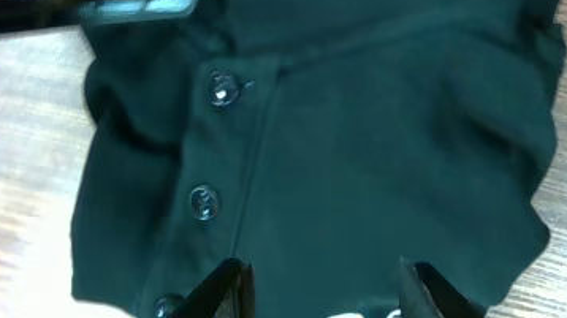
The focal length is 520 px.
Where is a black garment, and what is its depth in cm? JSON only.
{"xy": [325, 143], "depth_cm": 18.6}
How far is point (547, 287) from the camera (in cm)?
22.3
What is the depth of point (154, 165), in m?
0.203
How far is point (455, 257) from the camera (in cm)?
18.3
